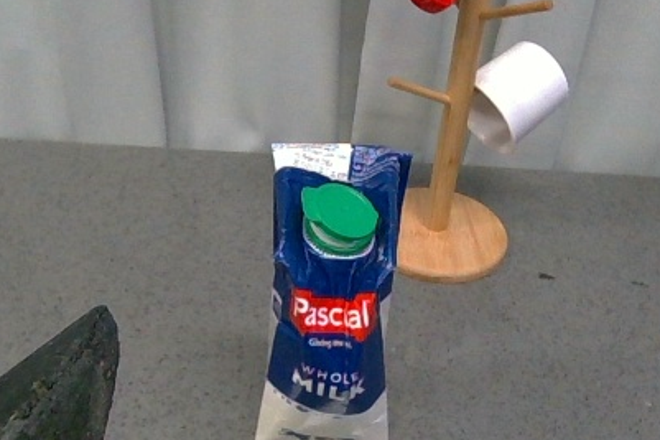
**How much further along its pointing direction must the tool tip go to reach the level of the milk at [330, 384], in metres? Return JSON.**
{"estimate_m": 0.134}

